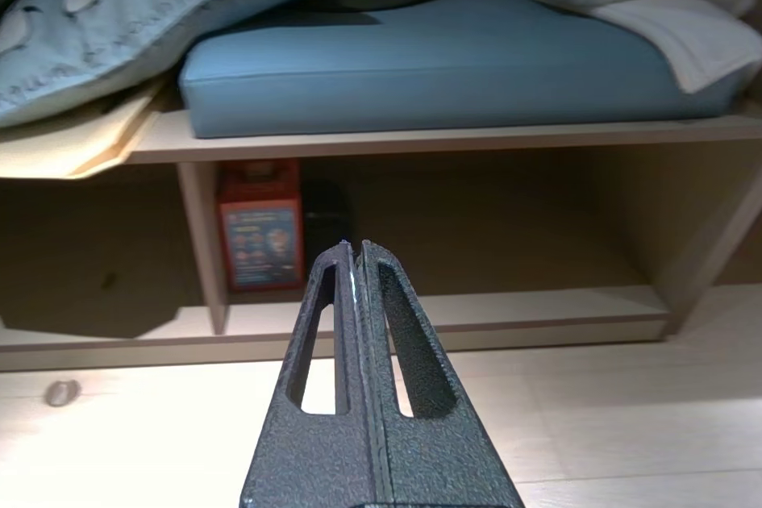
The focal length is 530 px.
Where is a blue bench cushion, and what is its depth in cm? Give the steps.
Location: (473, 60)
Edges: (184, 67), (655, 48)
Size in the image = sqrt((655 - 184)^2 + (67 - 48)^2) = 471 px
Physical size ≈ 58.9 cm
Depth = focal length * physical size / size in the image = 530 * 58.9 / 471 = 66.3 cm
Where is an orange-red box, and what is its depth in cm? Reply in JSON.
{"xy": [259, 191], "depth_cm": 88.0}
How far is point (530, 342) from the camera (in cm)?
94.7
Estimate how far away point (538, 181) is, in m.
1.222
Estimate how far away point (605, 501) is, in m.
0.751
